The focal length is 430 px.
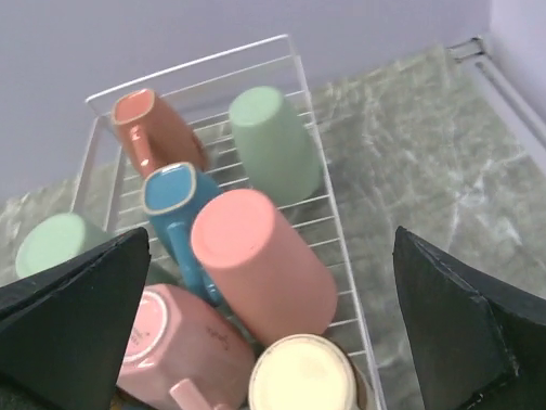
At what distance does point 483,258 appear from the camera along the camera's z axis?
392 mm

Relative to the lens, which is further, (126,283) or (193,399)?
(193,399)

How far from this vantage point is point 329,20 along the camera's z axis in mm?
527

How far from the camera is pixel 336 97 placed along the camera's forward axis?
57.6 centimetres

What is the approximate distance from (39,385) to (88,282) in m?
0.027

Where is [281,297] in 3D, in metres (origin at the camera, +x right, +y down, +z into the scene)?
(0.005, 0.059, 0.273)

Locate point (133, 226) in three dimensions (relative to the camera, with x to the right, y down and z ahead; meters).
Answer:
(-0.178, 0.027, 0.549)

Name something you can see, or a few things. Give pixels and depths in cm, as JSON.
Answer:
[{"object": "blue cup", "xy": [183, 206], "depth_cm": 33.7}, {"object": "cream-faced cup", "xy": [303, 391], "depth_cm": 24.9}, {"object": "pink mug", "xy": [183, 348], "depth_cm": 27.3}, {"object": "salmon cup", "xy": [151, 130], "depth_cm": 43.0}, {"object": "mint green cup", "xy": [275, 141], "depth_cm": 36.1}, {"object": "big pink cup", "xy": [264, 266], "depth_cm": 26.1}]

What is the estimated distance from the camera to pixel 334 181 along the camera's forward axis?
0.496 meters

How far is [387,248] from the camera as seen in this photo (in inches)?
16.83

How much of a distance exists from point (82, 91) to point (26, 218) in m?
0.215

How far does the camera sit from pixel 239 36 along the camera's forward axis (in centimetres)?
52.8

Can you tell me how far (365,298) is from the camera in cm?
40.6

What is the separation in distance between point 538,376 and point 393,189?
1.360ft

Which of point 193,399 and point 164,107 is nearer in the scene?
point 193,399

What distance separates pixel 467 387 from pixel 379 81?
0.531m

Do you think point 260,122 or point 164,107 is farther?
point 164,107

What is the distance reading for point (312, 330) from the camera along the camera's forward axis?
0.307 metres
